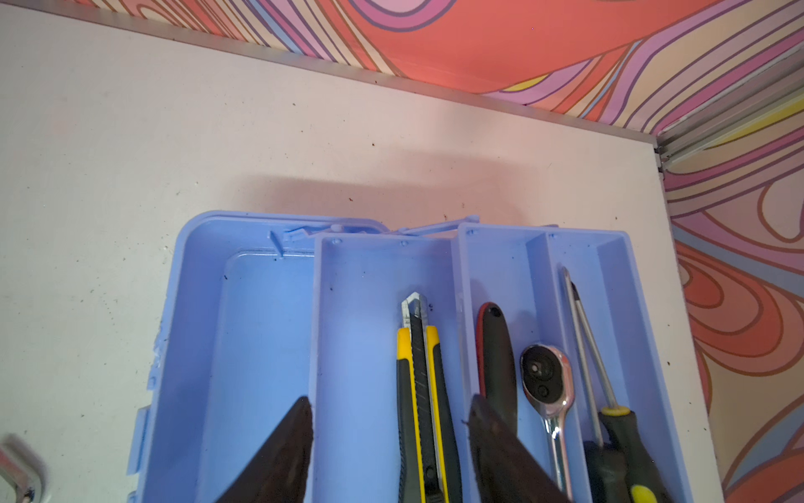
Query: Estimate the distance from the fingertips to the yellow-and-black utility knife.
[1] 2.2 inches
[2] 7.7 inches
[3] 4.1 inches
[4] 1.2 inches
Result: [3] 4.1 inches
